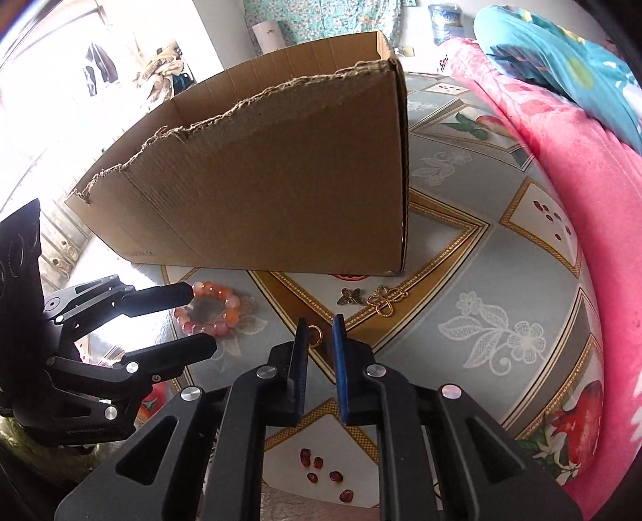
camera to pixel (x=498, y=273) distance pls 11.2 cm
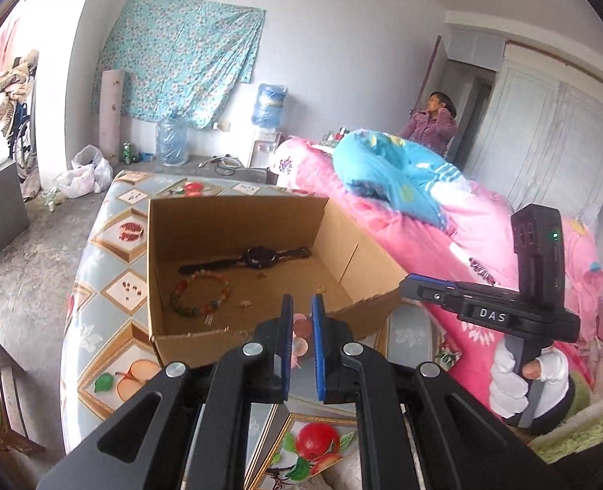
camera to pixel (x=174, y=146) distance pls 172.9 cm
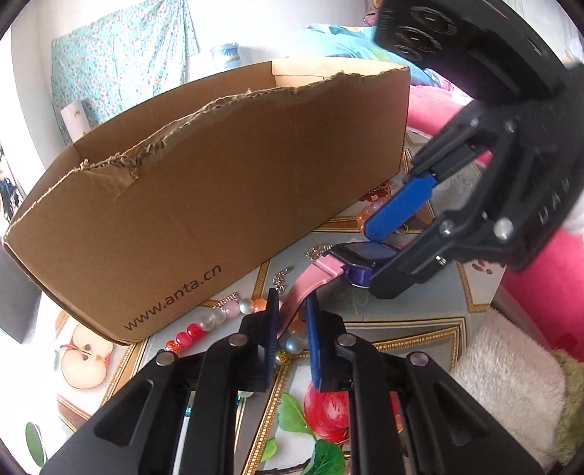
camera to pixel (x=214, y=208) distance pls 11.4 cm
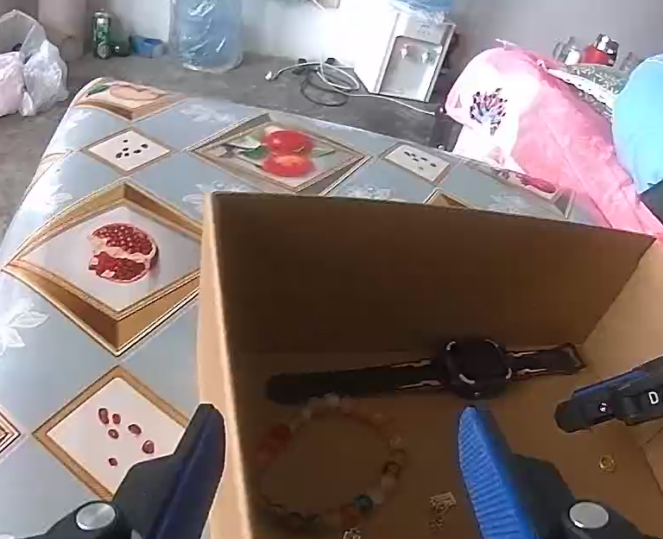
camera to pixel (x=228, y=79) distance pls 182.8 cm
